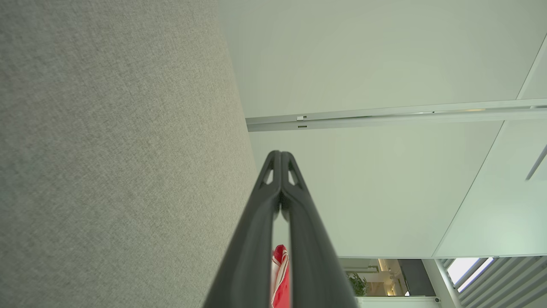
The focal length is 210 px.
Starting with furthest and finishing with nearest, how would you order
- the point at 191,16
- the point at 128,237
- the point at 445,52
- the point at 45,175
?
the point at 445,52 → the point at 191,16 → the point at 128,237 → the point at 45,175

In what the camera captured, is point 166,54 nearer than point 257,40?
Yes

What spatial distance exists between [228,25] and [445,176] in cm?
90.3

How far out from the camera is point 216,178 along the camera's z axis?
0.274 m

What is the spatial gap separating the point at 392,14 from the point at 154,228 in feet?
2.405

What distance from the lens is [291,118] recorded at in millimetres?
759

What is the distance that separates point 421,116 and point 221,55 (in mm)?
695

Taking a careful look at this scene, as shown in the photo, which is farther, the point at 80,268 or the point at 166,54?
the point at 166,54

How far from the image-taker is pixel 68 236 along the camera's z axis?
0.110m

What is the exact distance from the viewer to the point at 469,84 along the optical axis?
2.125 feet

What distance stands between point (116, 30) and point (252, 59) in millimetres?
543

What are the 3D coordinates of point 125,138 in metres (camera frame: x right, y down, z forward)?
(-0.103, -0.007, 0.144)

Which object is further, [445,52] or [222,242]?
[445,52]

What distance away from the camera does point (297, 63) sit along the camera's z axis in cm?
63.5

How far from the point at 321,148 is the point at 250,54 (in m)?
0.415

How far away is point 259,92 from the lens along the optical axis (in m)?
0.706

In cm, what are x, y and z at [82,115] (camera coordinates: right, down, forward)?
(-10.9, -1.9, 11.6)

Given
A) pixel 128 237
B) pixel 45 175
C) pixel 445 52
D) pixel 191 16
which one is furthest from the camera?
pixel 445 52

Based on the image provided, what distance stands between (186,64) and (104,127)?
11.9 cm

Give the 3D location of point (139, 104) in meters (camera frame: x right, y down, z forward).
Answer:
(-0.101, -0.033, 0.156)

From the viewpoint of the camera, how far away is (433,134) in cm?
73.3

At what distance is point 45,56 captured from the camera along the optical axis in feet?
0.318

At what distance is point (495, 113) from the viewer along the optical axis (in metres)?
0.662
